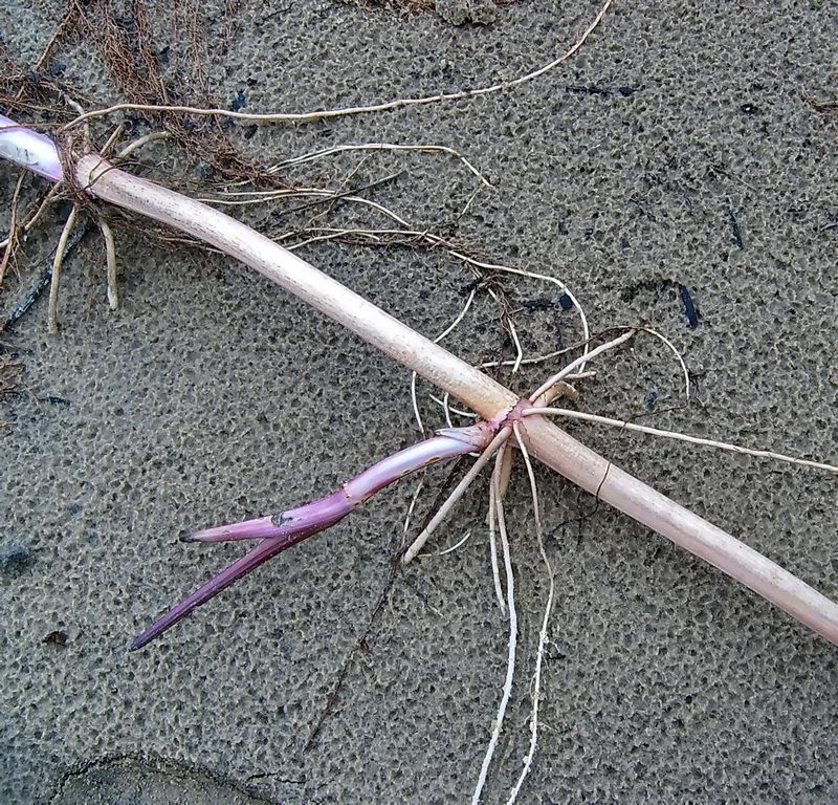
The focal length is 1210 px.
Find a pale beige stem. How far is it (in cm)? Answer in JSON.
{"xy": [298, 281], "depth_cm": 28.3}
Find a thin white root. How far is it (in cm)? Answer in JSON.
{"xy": [376, 147], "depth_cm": 30.2}
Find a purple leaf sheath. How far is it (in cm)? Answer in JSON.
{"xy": [316, 517], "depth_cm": 27.2}
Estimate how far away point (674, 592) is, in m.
0.281
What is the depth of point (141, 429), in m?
0.297
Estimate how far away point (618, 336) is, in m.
0.291
